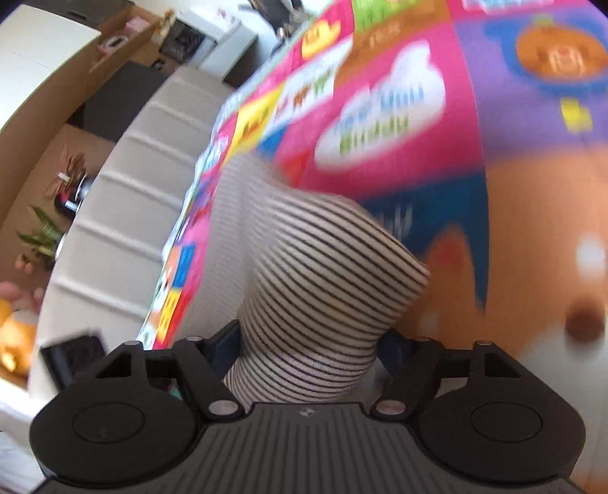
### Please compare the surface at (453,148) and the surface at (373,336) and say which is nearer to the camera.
the surface at (373,336)

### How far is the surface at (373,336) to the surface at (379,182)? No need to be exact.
13 centimeters

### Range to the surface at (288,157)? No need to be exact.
35 centimeters

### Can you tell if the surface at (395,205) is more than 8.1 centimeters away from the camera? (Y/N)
Y

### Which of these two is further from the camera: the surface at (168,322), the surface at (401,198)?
the surface at (168,322)

